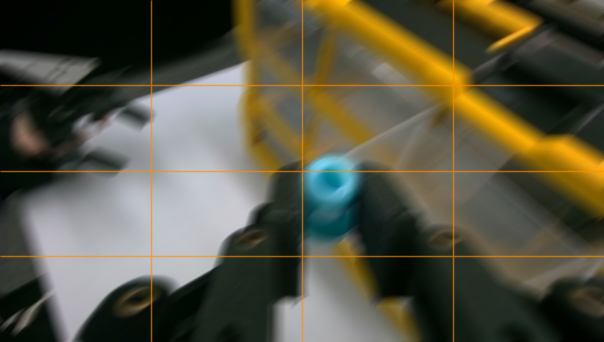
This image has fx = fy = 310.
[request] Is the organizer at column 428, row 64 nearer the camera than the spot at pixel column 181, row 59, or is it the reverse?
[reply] organizer at column 428, row 64
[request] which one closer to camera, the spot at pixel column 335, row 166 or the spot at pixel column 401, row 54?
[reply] spot at pixel column 335, row 166
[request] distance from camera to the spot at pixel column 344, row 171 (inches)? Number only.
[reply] 3.8
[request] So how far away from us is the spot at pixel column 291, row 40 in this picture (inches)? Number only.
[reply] 12.3
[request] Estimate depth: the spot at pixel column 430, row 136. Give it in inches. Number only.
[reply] 8.0
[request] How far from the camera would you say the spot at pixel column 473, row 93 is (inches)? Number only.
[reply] 7.8
